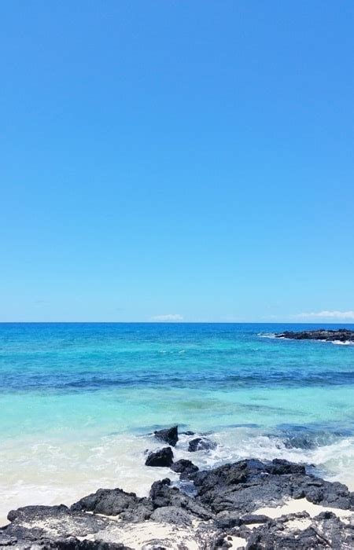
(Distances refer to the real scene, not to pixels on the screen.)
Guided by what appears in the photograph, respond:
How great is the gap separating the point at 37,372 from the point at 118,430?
17.3 meters

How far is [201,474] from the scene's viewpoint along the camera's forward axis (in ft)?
36.8

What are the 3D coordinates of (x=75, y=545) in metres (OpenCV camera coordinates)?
(-1.70, 4.54, 7.29)

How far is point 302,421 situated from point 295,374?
50.5 feet

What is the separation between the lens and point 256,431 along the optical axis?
16.0 m

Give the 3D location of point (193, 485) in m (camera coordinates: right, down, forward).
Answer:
(0.42, 5.29, 10.88)

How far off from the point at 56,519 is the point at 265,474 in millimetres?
5577

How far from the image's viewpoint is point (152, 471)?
12.0 m

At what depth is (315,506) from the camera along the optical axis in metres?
9.36

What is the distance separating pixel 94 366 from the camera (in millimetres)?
35344

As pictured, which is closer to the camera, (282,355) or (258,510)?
(258,510)

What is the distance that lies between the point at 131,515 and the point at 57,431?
25.9 feet

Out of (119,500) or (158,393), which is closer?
(119,500)

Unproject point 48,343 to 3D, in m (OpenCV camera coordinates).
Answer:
(-18.32, 9.80, 61.94)

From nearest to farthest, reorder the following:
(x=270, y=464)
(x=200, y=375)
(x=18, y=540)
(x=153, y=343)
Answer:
(x=18, y=540)
(x=270, y=464)
(x=200, y=375)
(x=153, y=343)

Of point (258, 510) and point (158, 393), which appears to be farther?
point (158, 393)

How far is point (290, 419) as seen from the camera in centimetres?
1806

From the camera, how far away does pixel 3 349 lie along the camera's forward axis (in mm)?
50750

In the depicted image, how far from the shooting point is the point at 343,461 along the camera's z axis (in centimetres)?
1291

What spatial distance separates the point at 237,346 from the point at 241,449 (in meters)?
48.4

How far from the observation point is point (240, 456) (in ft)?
44.1

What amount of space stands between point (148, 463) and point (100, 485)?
192 cm

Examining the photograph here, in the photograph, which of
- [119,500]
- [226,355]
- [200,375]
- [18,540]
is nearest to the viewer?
[18,540]
